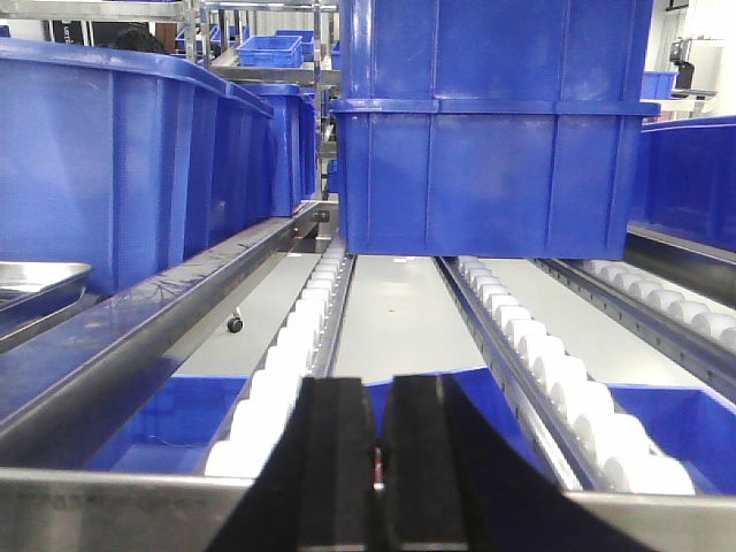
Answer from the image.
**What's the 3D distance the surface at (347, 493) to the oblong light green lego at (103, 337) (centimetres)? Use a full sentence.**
I can't answer that: there isn't an oblong light green lego in the photo.

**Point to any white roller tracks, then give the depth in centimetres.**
(529, 345), 37.1 centimeters

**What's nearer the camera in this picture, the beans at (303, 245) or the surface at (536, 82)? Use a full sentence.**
I can't find the beans in this picture.

